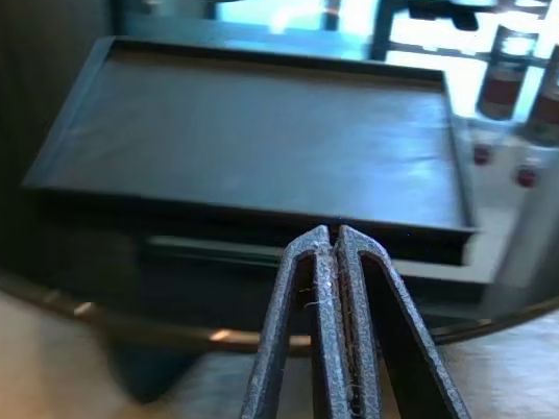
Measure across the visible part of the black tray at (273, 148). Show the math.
True size ≈ 36.1 cm
Edge pixels: (54, 127), (467, 168)
Apparent size = √((467 - 54)² + (168 - 127)²) = 415 px
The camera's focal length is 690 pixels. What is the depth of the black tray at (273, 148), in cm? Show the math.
Distance from the camera = focal length × true size / apparent size = 690 × 36.1 / 415 = 60.0 cm
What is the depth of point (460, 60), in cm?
73.1
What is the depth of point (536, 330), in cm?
105.8
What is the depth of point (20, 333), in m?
1.015
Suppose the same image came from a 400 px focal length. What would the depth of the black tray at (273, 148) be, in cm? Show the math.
Distance from the camera = focal length × true size / apparent size = 400 × 36.1 / 415 = 34.8 cm
